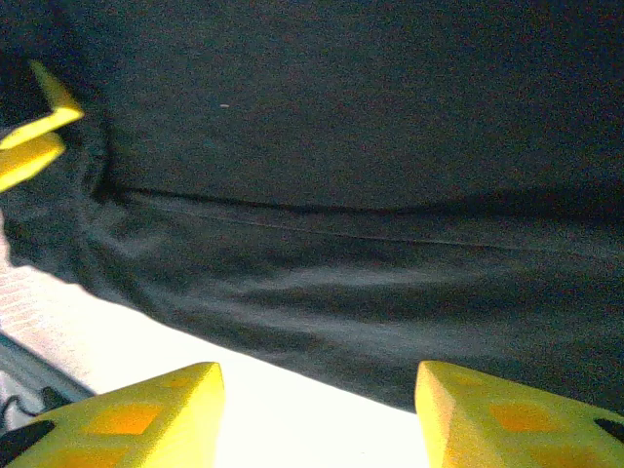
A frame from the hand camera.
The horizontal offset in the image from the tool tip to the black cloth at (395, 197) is 0.038 m right.
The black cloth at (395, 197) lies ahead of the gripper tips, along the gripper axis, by 0.108 m.
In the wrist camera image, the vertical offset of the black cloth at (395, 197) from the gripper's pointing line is 0.008 m up.
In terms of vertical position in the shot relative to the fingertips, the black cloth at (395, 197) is further up.
